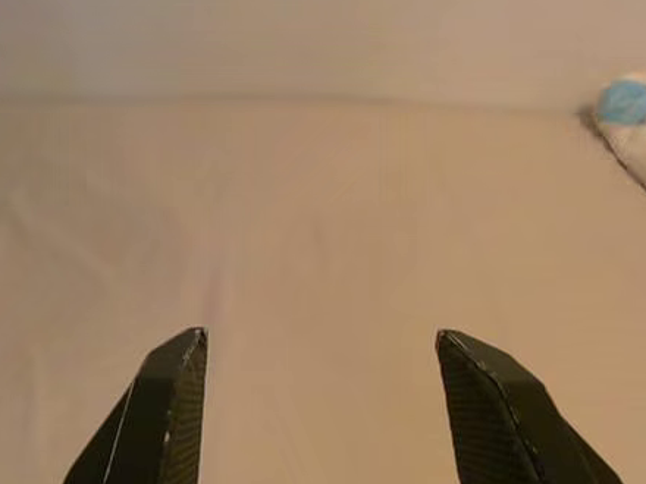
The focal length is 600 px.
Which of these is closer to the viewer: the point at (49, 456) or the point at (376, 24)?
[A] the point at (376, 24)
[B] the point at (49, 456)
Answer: B
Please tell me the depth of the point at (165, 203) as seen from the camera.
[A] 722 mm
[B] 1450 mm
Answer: A
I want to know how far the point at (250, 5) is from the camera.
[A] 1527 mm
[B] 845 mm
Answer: B
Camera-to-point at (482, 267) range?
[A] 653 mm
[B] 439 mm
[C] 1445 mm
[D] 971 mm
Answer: A
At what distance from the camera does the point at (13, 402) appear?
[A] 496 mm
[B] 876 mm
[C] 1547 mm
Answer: A
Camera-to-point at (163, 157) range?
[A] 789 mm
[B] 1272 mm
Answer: A
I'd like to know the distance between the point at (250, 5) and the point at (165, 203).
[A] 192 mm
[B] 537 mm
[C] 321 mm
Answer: C
